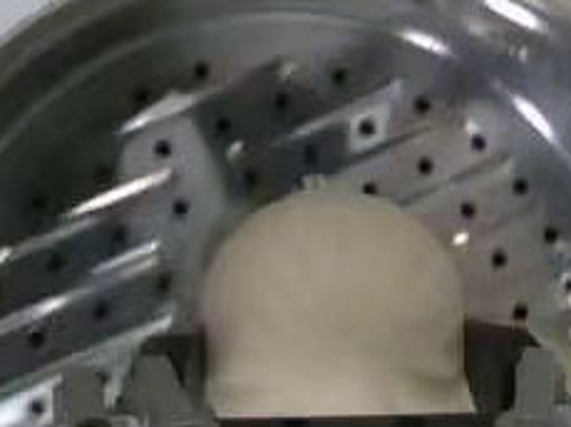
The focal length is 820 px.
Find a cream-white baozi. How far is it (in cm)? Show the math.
Position in the image: (336, 294)
Endpoints: (199, 303), (462, 295)
Span in pixels = sqrt((462 - 199)**2 + (303 - 295)**2) = 263 px
True span ~ 7.3 cm
Depth = focal length * true span / span in pixels = 820 * 7.3 / 263 = 22.8 cm
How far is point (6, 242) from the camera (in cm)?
30.0
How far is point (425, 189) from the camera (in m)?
0.321
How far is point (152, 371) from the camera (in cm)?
18.5
